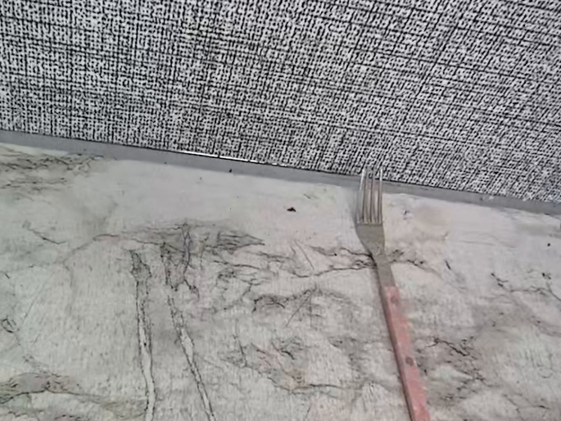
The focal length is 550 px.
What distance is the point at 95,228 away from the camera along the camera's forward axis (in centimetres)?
39.7

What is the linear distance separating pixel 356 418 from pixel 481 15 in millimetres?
284

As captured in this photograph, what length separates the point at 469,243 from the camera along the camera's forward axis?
0.500 metres

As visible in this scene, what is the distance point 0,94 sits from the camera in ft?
1.381

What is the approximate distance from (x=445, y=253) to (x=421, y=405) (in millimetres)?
134

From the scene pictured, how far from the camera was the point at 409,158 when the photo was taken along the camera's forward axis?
1.730 feet

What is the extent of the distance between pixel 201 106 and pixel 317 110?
97mm

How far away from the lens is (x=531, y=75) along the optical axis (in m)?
0.479

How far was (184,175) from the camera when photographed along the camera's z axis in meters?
0.449

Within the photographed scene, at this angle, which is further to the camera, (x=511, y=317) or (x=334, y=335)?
(x=511, y=317)

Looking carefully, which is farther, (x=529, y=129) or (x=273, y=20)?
(x=529, y=129)

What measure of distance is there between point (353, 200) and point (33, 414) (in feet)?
0.988

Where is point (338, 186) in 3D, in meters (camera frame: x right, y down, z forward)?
(0.047, -0.018, 0.492)

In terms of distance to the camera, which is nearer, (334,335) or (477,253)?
(334,335)

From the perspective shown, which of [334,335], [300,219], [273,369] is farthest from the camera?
[300,219]

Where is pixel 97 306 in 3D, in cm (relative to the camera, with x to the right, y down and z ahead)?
(-12.8, 6.3, 36.5)

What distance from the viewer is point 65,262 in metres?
0.375

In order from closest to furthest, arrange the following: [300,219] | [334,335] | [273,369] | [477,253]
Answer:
1. [273,369]
2. [334,335]
3. [300,219]
4. [477,253]

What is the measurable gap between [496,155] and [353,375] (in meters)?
0.252

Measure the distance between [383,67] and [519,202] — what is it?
19.0cm

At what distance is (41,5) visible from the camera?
38.0 cm

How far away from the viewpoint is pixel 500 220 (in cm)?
52.6

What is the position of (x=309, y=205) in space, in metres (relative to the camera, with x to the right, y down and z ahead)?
(0.022, -0.002, 0.471)
